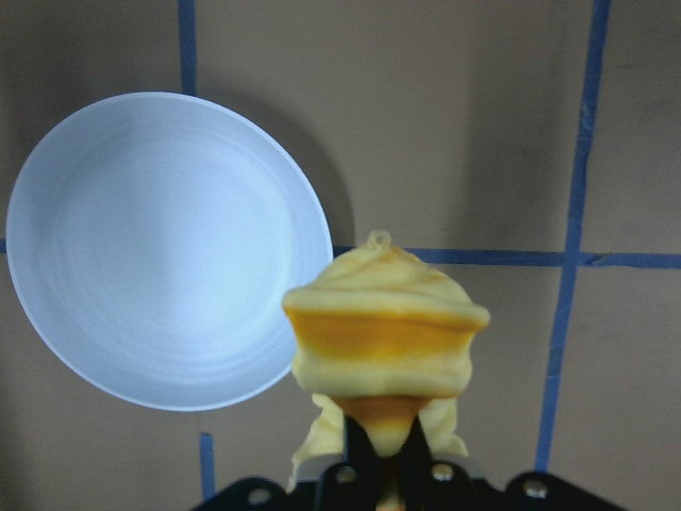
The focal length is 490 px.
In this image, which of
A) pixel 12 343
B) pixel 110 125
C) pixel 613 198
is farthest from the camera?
pixel 12 343

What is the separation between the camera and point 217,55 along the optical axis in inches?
11.71

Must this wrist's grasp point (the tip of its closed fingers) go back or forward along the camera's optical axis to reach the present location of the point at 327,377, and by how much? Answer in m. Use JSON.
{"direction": "back", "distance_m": 0.040}

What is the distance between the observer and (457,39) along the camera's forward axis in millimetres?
292

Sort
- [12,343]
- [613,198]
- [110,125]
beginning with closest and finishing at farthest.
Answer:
1. [110,125]
2. [613,198]
3. [12,343]

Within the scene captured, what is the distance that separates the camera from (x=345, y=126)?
1.003ft

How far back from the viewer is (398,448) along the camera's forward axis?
0.130 metres

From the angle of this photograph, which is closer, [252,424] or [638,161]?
[638,161]

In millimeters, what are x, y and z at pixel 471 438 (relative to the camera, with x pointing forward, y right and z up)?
(358, 93, -132)

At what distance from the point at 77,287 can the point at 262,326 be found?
0.410 feet

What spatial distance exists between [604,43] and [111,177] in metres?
0.312

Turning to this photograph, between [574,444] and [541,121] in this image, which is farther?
[574,444]

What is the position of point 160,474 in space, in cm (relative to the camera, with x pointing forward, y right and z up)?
(37.1, -13.7, -16.4)

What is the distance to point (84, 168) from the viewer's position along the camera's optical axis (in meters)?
0.306

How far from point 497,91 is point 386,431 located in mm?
242

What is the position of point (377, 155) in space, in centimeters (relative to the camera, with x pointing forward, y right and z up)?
(31.0, 2.2, 6.2)

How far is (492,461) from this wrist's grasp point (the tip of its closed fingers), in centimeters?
24.3

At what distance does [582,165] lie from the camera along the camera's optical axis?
0.309 meters

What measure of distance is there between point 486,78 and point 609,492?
0.313m

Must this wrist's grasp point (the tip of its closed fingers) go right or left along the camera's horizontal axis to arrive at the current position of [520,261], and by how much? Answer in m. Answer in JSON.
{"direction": "right", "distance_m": 0.105}

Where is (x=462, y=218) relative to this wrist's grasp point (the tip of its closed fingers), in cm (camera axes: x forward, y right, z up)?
(15.8, 6.5, 8.1)

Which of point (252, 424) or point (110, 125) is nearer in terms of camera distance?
point (110, 125)

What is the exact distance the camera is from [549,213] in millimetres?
317

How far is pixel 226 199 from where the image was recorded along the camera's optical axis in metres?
0.318

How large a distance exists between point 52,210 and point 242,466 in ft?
0.730

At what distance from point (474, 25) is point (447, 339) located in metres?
0.235

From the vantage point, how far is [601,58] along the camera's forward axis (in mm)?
293
